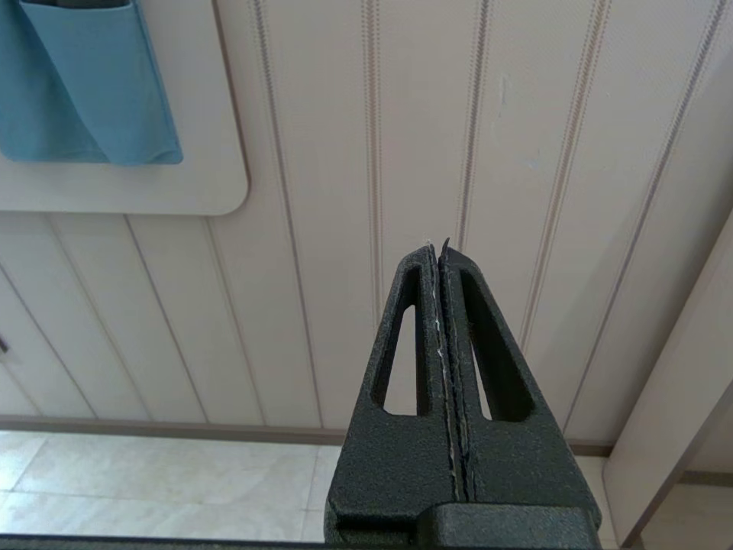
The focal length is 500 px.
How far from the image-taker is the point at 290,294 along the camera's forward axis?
0.736 meters

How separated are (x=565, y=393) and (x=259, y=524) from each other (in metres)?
0.643

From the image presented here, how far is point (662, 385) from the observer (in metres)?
0.755

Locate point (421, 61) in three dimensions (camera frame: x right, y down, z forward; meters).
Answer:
(0.054, -0.218, 0.501)

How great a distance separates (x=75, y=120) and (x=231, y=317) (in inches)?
13.59

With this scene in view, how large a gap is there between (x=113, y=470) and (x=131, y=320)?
0.454 meters

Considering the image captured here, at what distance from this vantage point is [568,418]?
0.910 meters

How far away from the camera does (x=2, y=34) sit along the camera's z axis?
1.633ft

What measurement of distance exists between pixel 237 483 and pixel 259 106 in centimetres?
79.5

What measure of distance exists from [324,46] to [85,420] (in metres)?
0.965

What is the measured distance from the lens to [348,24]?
0.487 m

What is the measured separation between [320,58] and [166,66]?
16.4cm

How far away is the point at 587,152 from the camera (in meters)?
0.541

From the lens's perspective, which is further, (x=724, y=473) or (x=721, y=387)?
(x=724, y=473)

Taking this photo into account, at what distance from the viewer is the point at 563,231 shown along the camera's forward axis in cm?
61.4

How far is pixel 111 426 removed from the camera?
107.9 cm

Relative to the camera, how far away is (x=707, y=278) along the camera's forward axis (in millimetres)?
645

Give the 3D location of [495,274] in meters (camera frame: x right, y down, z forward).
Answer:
(0.174, 0.001, 0.668)

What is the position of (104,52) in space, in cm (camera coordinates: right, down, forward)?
(-26.6, -22.4, 50.1)

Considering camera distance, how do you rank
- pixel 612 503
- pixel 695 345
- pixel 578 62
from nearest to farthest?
pixel 578 62
pixel 695 345
pixel 612 503

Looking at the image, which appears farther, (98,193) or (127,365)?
(127,365)

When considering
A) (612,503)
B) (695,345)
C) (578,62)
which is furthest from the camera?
(612,503)
